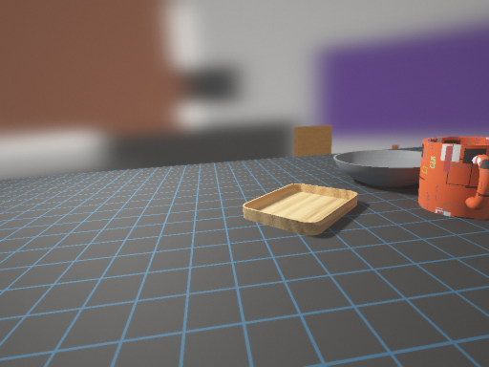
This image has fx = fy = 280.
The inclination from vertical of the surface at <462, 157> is 1 degree.
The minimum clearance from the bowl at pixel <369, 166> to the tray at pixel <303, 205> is 0.05 meters.
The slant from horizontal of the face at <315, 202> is 0 degrees.
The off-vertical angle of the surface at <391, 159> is 40 degrees.
